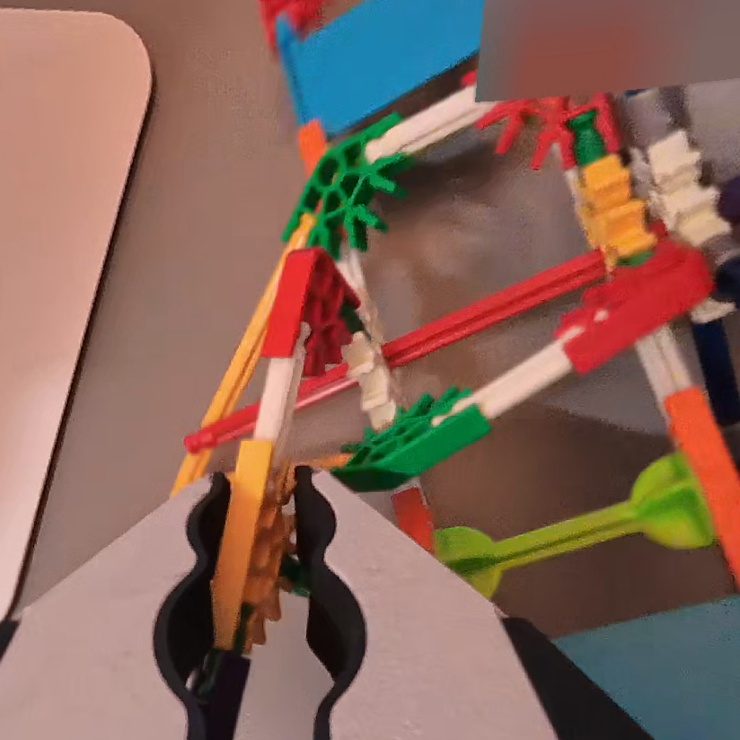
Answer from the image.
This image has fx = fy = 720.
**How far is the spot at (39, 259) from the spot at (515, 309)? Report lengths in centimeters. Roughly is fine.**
16

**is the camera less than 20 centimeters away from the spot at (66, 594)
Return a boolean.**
True

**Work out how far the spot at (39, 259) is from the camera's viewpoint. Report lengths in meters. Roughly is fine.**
0.25

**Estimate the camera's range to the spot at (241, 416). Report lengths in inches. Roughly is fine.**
8

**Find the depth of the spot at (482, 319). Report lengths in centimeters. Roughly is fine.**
18

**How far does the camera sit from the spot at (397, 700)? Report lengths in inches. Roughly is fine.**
3

